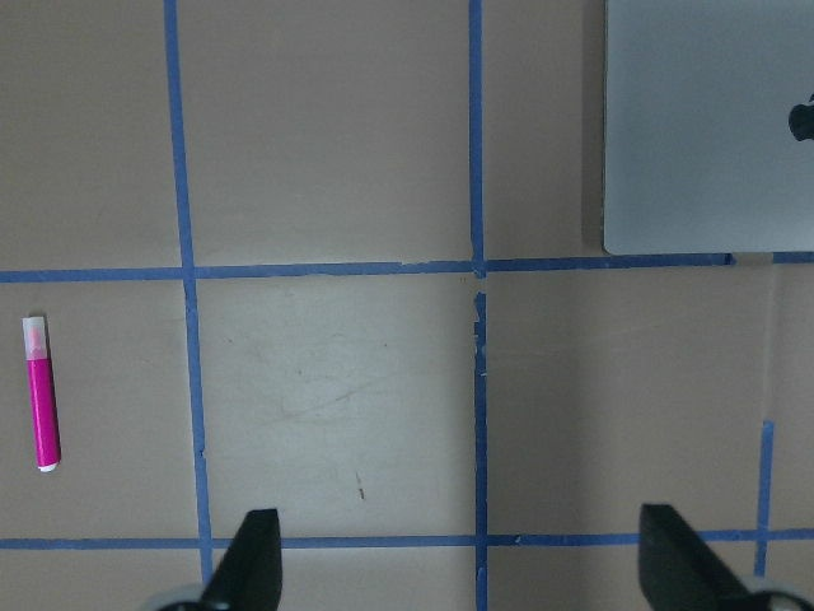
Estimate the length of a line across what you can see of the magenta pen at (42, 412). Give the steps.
Physical size ≈ 12.9 cm
Edges: (33, 318), (49, 470)
Size in the image = sqrt((49 - 33)^2 + (470 - 318)^2) = 153 px
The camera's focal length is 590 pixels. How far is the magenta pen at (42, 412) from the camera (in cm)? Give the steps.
Distance = focal length * physical size / size in the image = 590 * 12.9 / 153 = 49.7 cm
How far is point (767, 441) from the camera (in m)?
0.492
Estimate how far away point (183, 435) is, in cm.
49.5
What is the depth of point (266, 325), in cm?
48.0
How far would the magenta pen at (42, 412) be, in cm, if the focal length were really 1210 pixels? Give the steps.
Distance = focal length * physical size / size in the image = 1210 * 12.9 / 153 = 102.0 cm
